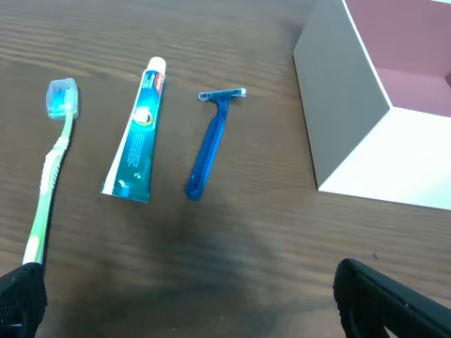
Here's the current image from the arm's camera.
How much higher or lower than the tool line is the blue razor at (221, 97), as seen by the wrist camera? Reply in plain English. For the arm to point straight at the blue razor at (221, 97), its up/down shift in the gripper's own frame is 7 mm up.
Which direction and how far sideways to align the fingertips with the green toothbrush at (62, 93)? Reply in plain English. Measured sideways from the fingers, the position of the green toothbrush at (62, 93) is 102 mm left.
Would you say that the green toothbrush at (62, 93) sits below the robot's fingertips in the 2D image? No.
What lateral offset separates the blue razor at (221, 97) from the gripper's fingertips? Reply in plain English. I need to move sideways to line up with the blue razor at (221, 97), and the move is 35 mm right.
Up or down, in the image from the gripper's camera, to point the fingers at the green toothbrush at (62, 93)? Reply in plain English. As shown by the wrist cam, the gripper reaches the green toothbrush at (62, 93) in aim by moving up.
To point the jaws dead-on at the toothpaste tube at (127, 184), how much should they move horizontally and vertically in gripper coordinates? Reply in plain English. The alignment correction needed for the toothpaste tube at (127, 184) in the tool frame is 40 mm left and 34 mm down.
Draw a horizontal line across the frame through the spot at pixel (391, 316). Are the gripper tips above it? Yes.
